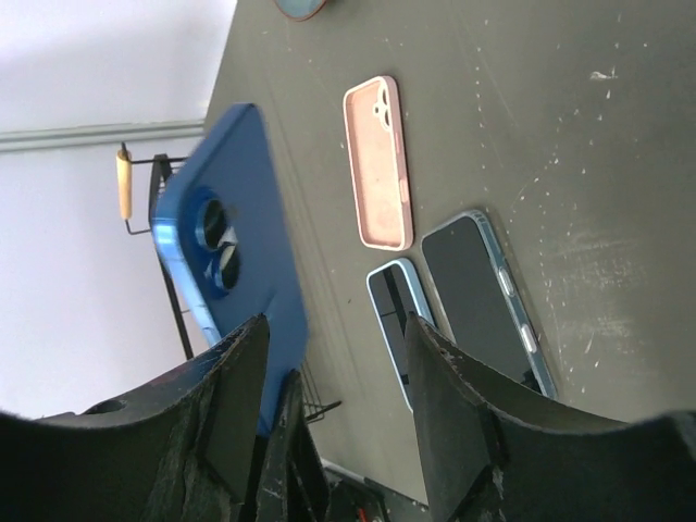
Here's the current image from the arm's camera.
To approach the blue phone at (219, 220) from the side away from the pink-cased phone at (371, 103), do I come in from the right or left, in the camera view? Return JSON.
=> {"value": "left"}
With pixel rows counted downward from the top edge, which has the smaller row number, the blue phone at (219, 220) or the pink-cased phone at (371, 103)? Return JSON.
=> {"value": "the pink-cased phone"}
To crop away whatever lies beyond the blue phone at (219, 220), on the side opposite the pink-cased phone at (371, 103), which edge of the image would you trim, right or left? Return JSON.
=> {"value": "left"}
